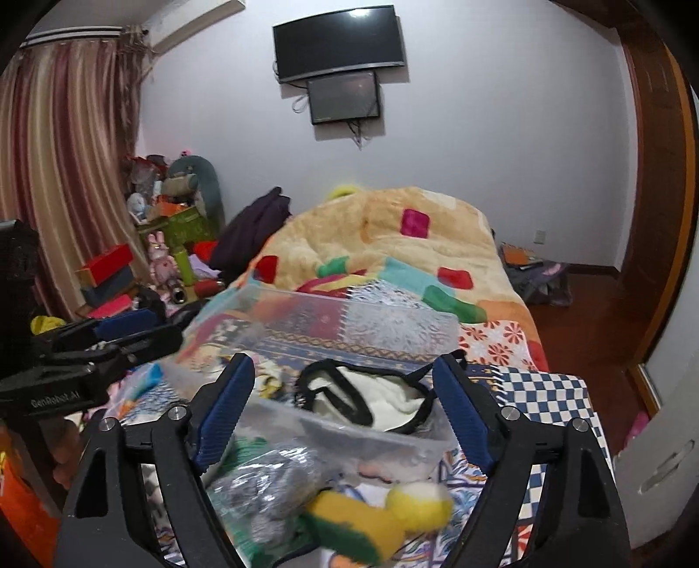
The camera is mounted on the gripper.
From the viewpoint of this photo, the point at (479, 475) is 16.7 cm away.
In this photo, of the point at (410, 129) and the point at (422, 423), the one closer to the camera is the point at (422, 423).
The direct distance between the point at (527, 334) and the point at (407, 169) works out to 128.7 cm.
